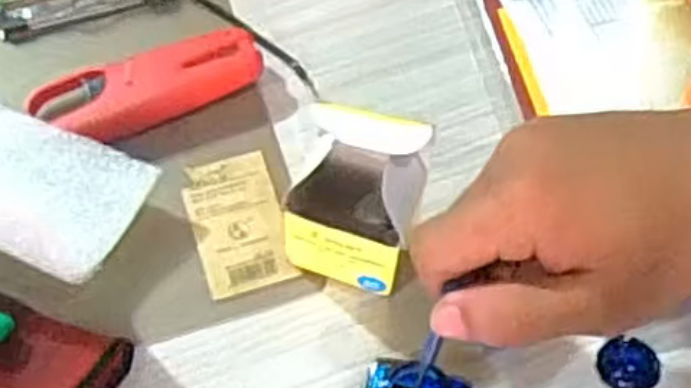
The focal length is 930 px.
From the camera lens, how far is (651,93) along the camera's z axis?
0.47m

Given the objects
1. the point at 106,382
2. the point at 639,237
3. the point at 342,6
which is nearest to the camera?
the point at 639,237

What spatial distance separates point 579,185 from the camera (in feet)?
1.01

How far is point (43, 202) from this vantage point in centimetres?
43.7

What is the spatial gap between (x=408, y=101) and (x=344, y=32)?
5.9 centimetres

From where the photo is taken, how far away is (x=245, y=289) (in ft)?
1.45

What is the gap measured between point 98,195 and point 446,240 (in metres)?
0.19

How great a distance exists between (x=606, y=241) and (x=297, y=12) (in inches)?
10.82

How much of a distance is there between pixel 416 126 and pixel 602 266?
0.10 meters

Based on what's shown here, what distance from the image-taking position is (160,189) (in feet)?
1.53

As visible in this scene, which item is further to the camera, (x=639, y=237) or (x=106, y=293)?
(x=106, y=293)

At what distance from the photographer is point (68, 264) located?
16.64 inches

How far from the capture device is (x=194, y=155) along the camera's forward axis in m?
0.48

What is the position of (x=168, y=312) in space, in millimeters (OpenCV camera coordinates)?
(-84, 56, 435)

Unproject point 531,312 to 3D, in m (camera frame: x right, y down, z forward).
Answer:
(0.064, 0.040, 0.317)

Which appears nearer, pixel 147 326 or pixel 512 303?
pixel 512 303

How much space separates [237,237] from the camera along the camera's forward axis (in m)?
0.46

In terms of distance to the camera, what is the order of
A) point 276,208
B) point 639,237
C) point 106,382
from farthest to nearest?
1. point 276,208
2. point 106,382
3. point 639,237

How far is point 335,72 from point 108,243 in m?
0.16

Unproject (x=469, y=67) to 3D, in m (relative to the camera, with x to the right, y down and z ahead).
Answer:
(0.068, -0.069, 0.511)

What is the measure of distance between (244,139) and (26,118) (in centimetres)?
10.9

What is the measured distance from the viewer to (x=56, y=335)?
416 millimetres
